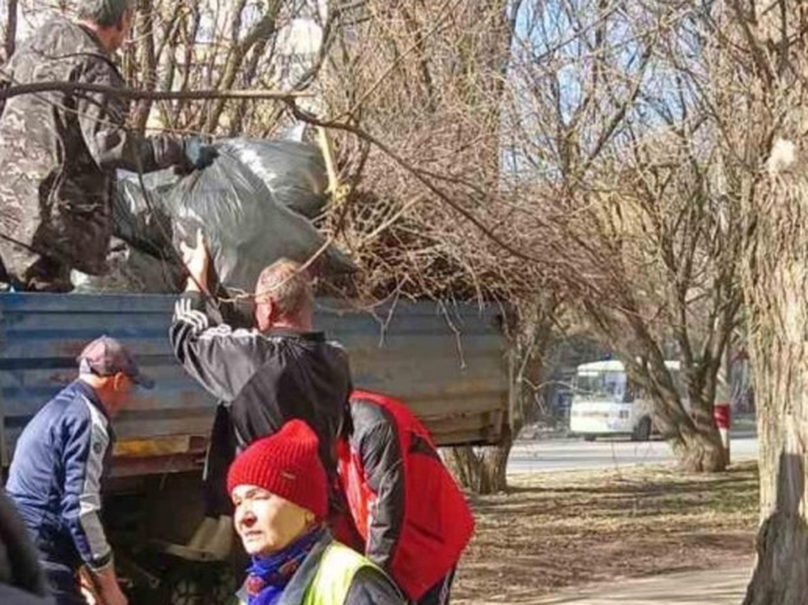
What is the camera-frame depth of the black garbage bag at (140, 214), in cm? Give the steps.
Edges: (158, 170), (158, 259)
Physical span across the line of sight ≈ 38.3 cm
Apparent span = 259 - 170 = 89 px
Focal length ≈ 1670 px
Distance from the camera = focal length * physical span / apparent span = 1670 * 38.3 / 89 = 718.7 cm
